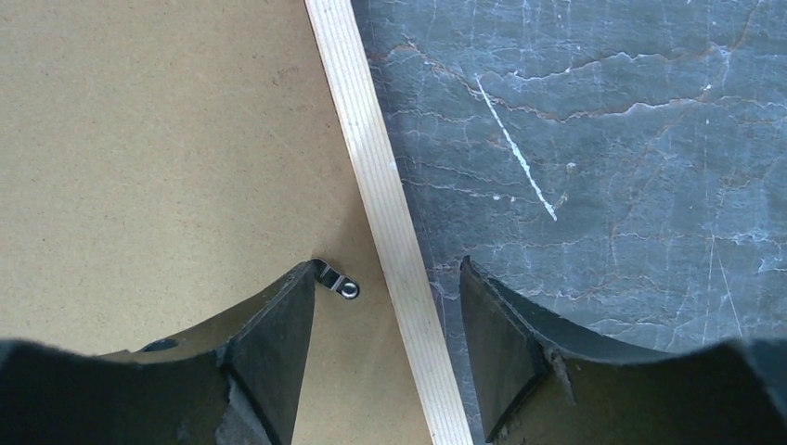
(1) The clip at pixel (339, 283): left or right of the hand?
Solution: Left.
